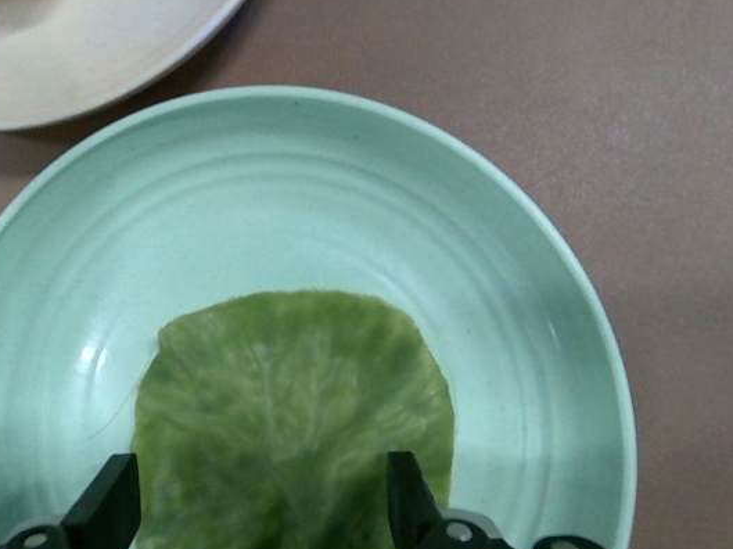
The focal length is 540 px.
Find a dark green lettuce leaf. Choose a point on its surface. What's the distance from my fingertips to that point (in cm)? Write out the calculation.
Where the fingertips would meet: at (263, 467), depth ≈ 16.4 cm
Dark green lettuce leaf: at (288, 409), depth ≈ 15.6 cm
Ahead = object depth − fingertip depth = 15.6 − 16.4 = -0.8 cm
Right of the fingertips ≈ 0.8 cm
Down from the fingertips ≈ -2.0 cm
Total distance = √(ahead² + right² + down²) = √((-0.8)² + 0.8² + (-2.0)²) = 2.3 cm
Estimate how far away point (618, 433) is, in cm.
14.1
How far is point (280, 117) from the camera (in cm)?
15.4
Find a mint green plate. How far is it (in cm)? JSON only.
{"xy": [268, 187], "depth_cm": 16.8}
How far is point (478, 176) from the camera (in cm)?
15.1
